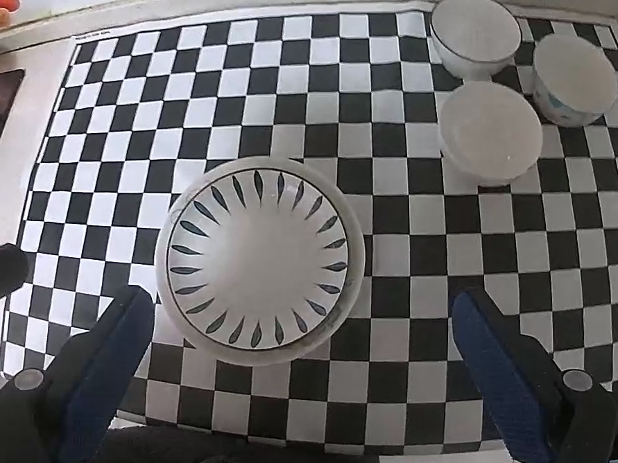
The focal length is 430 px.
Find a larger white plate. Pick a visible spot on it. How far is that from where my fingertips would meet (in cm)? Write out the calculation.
Where the fingertips would meet: at (308, 294), depth ~ 12.9 cm
Larger white plate: at (352, 260), depth ~ 35.3 cm
Ahead = object depth - fingertip depth = 35.3 - 12.9 = 22.4 cm
Right of the fingertips ~ 3.8 cm
Down from the fingertips ~ 3.4 cm
Straight-line distance = sqrt(ahead**2 + right**2 + down**2) = sqrt(22.4**2 + 3.8**2 + 3.4**2) = 23.0 cm
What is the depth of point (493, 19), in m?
0.410
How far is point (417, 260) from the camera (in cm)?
37.6
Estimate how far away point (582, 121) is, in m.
0.371
